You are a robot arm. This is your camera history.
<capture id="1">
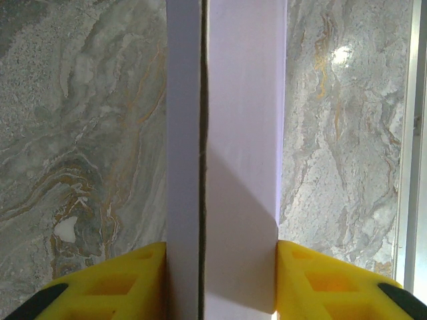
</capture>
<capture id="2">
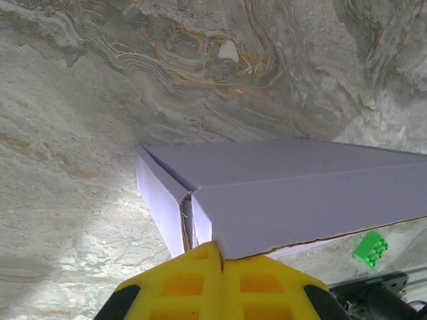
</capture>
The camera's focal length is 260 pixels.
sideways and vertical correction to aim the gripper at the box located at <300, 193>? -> right: 3.8 cm and up: 0.4 cm
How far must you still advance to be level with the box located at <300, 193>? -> ~3.7 cm
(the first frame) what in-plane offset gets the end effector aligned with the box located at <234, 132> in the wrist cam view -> right: 0.4 cm and up: 4.6 cm
